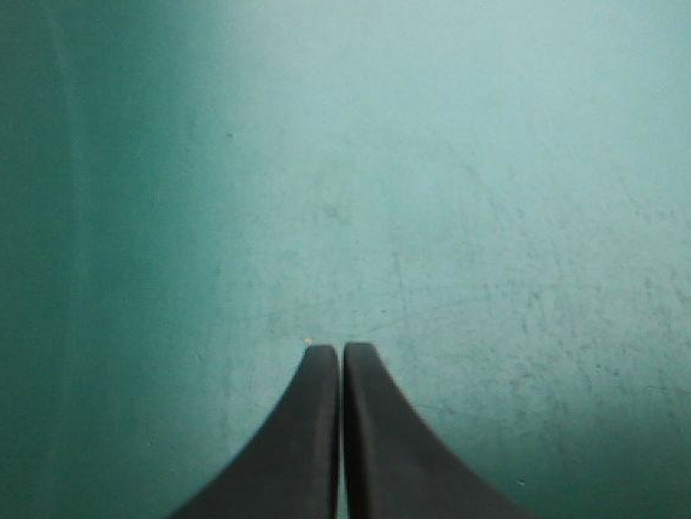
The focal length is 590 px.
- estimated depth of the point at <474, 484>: 7.2 cm
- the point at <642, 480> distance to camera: 29.6 cm
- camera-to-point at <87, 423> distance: 25.4 cm
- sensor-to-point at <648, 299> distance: 34.4 cm
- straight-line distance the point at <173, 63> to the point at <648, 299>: 30.6 cm
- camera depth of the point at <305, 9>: 39.2 cm
